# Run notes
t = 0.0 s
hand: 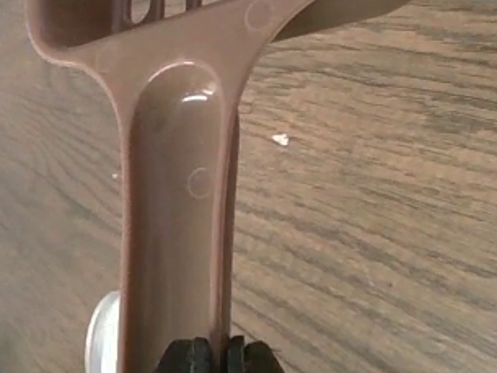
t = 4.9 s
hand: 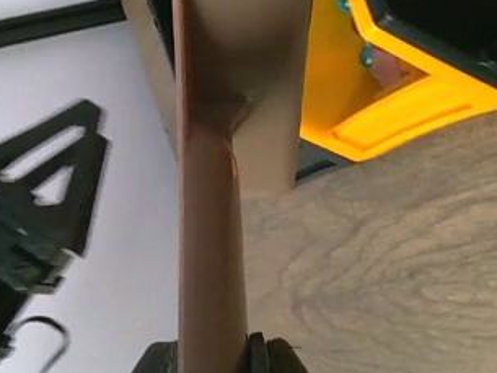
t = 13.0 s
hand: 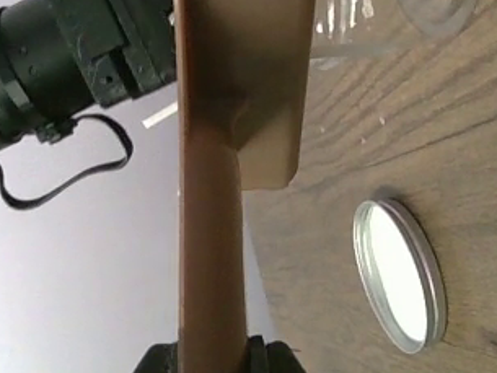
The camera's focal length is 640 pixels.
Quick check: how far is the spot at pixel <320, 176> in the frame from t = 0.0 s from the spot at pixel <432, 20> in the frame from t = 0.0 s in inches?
3
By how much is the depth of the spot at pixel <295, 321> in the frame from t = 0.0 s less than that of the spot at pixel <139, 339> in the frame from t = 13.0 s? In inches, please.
21
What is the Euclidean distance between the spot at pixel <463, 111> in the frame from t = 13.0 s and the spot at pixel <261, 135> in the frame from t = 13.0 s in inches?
6
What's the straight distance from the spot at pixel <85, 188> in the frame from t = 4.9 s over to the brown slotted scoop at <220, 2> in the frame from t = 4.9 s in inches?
10
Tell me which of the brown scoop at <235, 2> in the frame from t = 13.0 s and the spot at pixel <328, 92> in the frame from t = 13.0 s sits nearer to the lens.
brown scoop at <235, 2> in the frame from t = 13.0 s
